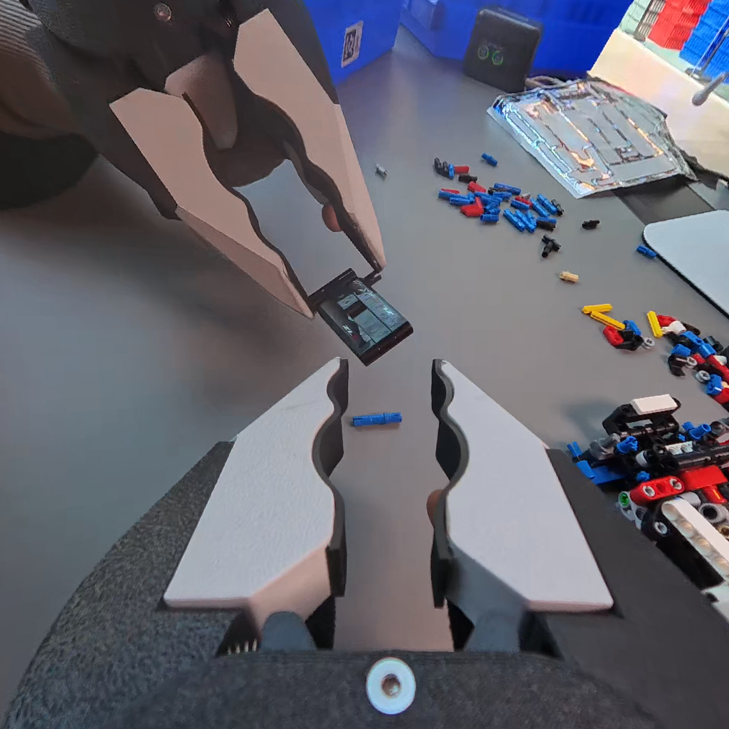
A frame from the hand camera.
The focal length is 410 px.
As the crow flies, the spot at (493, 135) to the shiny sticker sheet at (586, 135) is 9 cm.
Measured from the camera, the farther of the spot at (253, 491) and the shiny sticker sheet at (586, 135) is the shiny sticker sheet at (586, 135).
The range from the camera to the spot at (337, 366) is 13 cm.
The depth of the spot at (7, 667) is 13 cm.
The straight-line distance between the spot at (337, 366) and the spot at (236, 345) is 11 cm.
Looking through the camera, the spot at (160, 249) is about 25 cm away.
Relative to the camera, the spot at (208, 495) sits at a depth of 8 cm.
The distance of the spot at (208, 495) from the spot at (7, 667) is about 12 cm.
